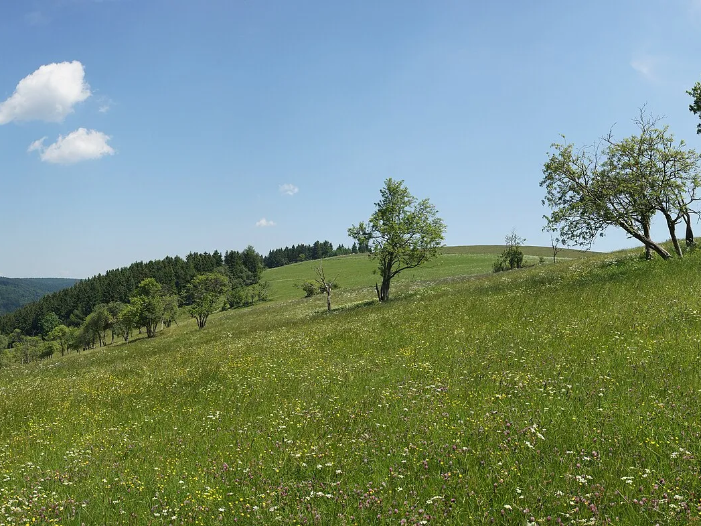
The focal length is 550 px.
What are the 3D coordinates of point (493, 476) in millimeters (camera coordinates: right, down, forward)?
(1668, 2465, 6227)

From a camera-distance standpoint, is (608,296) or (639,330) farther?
(608,296)

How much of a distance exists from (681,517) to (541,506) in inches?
51.9

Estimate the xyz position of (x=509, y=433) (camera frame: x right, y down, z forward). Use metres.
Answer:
(2.23, 2.36, 7.45)

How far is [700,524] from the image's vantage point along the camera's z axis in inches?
186

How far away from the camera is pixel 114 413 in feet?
45.8

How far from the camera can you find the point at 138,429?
11.9 m

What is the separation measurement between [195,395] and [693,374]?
11268 millimetres

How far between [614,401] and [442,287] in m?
42.5

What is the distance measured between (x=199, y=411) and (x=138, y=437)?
161 cm

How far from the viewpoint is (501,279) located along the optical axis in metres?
43.4

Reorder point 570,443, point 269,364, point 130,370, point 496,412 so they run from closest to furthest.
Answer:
point 570,443 < point 496,412 < point 269,364 < point 130,370

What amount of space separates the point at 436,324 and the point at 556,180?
47.4 ft

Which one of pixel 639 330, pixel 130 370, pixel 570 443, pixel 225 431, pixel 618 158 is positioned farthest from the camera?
pixel 618 158

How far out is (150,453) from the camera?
9913 millimetres

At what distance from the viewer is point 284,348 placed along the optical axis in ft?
65.0

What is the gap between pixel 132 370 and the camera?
2127 centimetres

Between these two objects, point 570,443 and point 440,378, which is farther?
point 440,378

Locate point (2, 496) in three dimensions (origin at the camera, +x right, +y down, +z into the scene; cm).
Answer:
(-503, 343, 895)

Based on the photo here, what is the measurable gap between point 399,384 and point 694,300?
994 centimetres

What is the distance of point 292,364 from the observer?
16229 mm

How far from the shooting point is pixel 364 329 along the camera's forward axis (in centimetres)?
2128

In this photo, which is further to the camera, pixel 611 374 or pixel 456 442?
pixel 611 374
